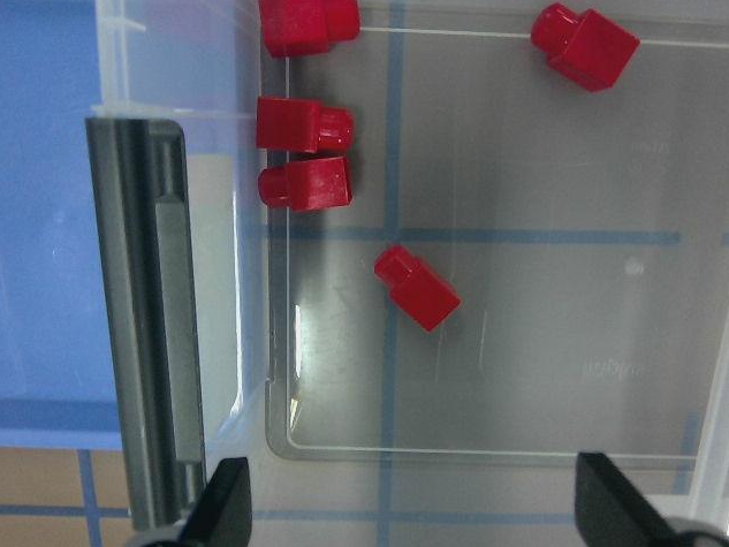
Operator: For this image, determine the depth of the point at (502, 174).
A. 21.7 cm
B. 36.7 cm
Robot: B. 36.7 cm
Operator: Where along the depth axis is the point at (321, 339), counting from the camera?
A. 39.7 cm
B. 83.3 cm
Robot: A. 39.7 cm
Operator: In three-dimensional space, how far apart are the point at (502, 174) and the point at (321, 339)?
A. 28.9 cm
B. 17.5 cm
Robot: B. 17.5 cm
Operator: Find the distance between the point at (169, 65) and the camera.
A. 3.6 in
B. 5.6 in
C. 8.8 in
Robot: C. 8.8 in
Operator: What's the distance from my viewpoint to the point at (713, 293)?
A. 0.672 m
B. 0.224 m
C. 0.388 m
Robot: C. 0.388 m
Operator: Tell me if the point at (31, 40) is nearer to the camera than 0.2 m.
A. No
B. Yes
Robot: A. No
